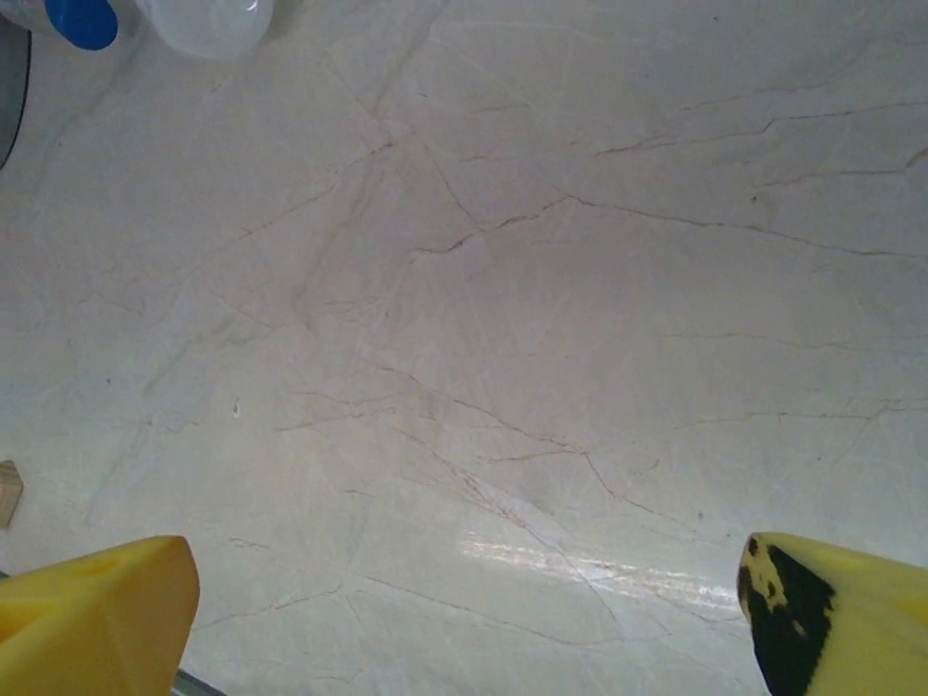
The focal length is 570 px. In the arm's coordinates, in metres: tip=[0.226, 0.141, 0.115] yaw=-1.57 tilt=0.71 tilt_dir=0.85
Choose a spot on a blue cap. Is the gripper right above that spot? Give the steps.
Blue cap: at (89, 22)
Where the gripper would land: (643, 453)
Error right in the picture ≈ -0.279 m
Error up in the picture ≈ 0.209 m
Picture right, in the arm's axes = (cos(yaw), sin(yaw)) = (cos(-1.57), sin(-1.57)) = (0.001, -1.000)
Picture up, in the arm's axes = (-sin(yaw), cos(yaw)) = (1.000, 0.001)
Move = error right · picture right + error up · picture up = -0.279 · (0.001, -1.000) + 0.209 · (1.000, 0.001) = (0.209, 0.279) m
Goal = tip + move = (0.226, 0.141) + (0.209, 0.279) = (0.435, 0.420) m
Length of the move = √(0.209² + 0.279²) = 0.349 m
Lined up (within 0.02 m)? 0.349 ≥ 0.02, so no
